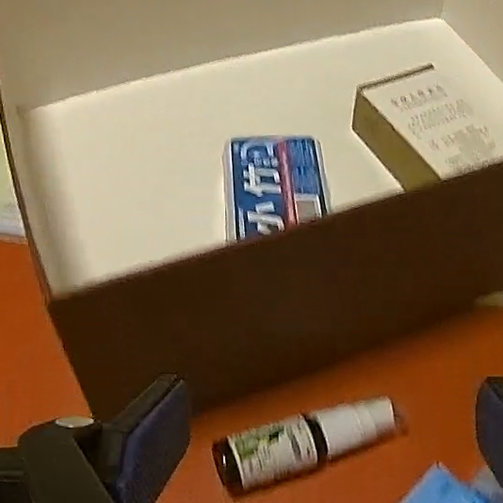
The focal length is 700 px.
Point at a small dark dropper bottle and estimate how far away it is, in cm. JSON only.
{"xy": [305, 444], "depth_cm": 29.4}
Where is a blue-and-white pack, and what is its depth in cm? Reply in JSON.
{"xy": [275, 186], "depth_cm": 37.2}
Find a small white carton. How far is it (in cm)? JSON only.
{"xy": [426, 126], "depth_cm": 41.0}
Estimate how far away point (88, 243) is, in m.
0.375
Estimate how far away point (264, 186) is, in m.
0.372
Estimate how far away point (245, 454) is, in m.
0.285
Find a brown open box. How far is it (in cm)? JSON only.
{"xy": [399, 270], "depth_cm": 30.3}
